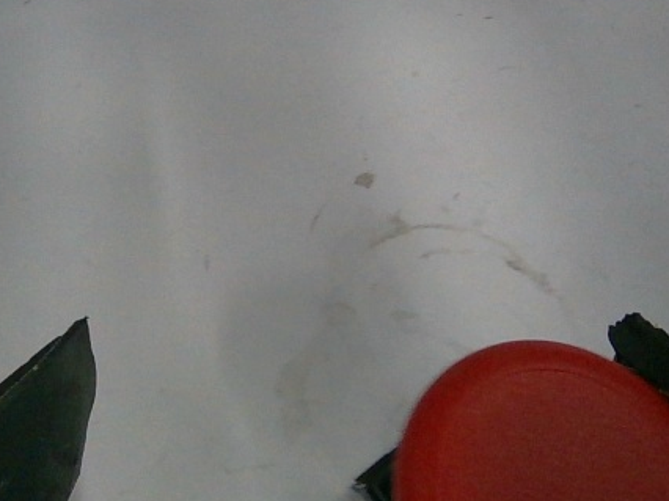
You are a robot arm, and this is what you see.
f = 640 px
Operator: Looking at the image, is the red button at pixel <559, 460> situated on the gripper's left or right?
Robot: right
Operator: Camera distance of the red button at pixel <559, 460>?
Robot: 0.074 m
